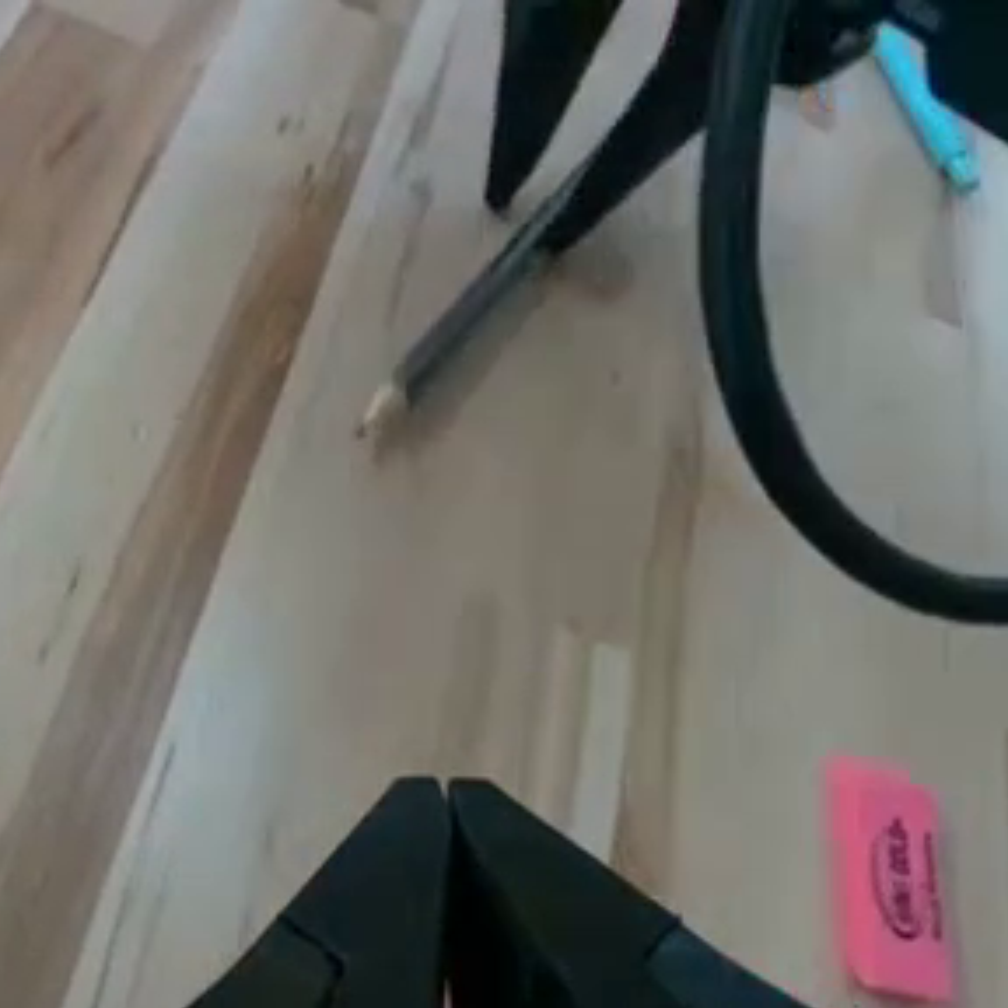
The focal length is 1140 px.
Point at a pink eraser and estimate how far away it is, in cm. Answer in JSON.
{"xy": [890, 880], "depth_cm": 22.6}
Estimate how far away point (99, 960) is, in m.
0.177
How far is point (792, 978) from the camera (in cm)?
21.3
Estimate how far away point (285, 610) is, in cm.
21.5
